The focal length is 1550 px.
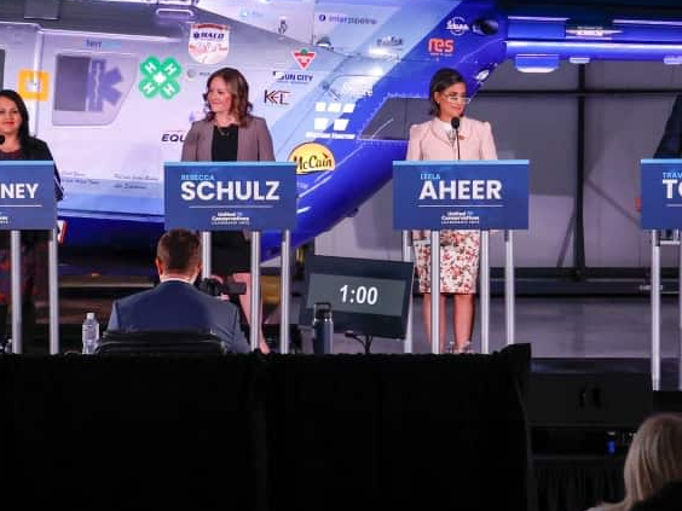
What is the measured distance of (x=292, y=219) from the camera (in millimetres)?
7775

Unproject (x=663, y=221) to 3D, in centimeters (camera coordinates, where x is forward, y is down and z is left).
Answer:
(774, -17, -158)

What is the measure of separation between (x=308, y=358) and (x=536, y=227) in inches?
465

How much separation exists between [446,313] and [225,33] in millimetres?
4094

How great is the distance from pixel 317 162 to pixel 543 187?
591 cm

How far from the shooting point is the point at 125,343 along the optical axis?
5.45 m

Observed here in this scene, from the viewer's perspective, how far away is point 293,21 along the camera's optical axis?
11.1 m

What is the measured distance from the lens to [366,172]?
37.3 feet

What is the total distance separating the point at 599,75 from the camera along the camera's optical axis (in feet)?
54.4

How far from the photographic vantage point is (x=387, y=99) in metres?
11.2

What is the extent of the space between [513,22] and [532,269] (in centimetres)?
579

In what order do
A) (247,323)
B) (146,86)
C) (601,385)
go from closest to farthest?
(601,385) < (247,323) < (146,86)

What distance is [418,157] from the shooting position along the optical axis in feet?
28.3

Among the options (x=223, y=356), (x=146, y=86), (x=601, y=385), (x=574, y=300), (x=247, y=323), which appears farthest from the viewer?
(x=574, y=300)

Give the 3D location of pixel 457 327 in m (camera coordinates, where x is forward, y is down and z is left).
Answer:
(8.93, 0.41, -0.66)

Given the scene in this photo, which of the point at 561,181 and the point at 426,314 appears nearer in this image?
the point at 426,314

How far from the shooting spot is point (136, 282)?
477 inches

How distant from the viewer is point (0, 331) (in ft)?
28.8

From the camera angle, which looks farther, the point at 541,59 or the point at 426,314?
the point at 541,59

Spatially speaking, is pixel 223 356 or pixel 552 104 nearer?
pixel 223 356

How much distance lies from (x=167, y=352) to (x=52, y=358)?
52 centimetres

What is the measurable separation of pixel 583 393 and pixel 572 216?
9.82 metres

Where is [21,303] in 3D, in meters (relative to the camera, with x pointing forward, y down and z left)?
(8.25, 0.26, 1.71)
